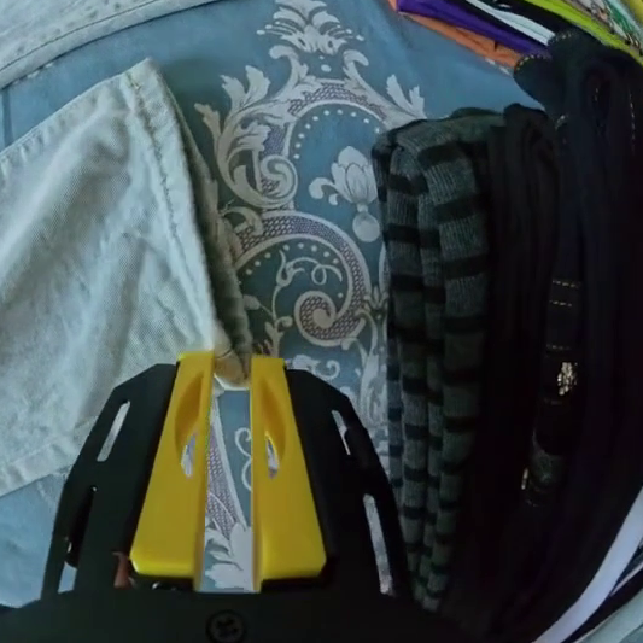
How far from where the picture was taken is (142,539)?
0.165ft

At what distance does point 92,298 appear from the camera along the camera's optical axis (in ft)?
0.52

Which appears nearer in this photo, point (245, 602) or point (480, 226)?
point (245, 602)

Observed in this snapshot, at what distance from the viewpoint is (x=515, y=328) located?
142 mm

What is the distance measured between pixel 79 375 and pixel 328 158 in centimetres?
19.6

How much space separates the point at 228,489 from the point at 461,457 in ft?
0.46

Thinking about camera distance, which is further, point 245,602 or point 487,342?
point 487,342

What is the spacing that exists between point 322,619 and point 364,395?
6.81 inches

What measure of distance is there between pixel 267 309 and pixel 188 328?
0.04 meters

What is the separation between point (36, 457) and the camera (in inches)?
5.86

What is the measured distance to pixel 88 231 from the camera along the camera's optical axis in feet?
0.50

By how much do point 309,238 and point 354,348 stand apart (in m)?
0.07

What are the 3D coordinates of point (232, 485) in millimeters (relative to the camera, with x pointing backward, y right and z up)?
(-191, -53, -103)

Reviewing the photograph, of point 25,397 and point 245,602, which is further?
point 25,397

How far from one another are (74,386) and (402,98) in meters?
0.28

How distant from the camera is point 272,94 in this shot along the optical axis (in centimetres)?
17.8

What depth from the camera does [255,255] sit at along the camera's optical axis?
0.18 meters

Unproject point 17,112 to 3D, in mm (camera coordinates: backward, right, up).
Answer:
(-131, -173, 141)

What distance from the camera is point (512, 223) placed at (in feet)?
0.46

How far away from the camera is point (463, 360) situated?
0.506 ft

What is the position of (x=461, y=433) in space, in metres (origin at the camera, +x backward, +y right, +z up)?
(-0.161, 0.073, -0.053)
